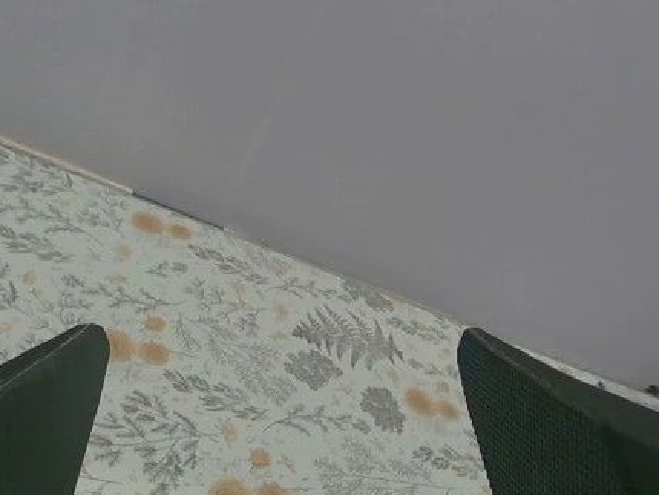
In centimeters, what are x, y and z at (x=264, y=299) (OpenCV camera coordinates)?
(-7.8, 6.2, 71.1)

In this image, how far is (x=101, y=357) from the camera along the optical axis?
0.477ft

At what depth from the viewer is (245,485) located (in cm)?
51.2

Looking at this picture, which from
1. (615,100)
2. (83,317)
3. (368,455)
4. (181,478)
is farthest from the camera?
(615,100)

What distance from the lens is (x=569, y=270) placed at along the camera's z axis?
0.89 metres

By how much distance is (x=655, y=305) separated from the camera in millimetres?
934

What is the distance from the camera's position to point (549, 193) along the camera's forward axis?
2.653 ft

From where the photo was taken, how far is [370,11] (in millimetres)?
662

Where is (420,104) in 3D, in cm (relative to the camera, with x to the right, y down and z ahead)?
(10.6, -16.8, 72.7)

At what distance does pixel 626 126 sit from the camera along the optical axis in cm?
75.8

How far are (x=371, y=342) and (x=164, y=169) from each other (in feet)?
1.11

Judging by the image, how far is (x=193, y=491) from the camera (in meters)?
0.48

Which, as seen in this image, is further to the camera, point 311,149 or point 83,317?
point 311,149

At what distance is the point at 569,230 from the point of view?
2.769ft

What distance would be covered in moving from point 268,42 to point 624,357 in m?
0.75

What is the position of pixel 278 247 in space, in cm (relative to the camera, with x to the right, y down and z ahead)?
(-7.3, 0.0, 83.5)

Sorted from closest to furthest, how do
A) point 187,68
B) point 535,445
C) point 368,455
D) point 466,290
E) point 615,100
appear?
1. point 535,445
2. point 368,455
3. point 187,68
4. point 615,100
5. point 466,290

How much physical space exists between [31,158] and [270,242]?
322 mm

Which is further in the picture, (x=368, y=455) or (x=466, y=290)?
(x=466, y=290)

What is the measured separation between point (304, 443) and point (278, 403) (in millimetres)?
48

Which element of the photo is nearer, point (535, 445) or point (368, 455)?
point (535, 445)

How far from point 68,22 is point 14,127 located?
0.16 meters

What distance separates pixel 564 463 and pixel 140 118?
701 millimetres
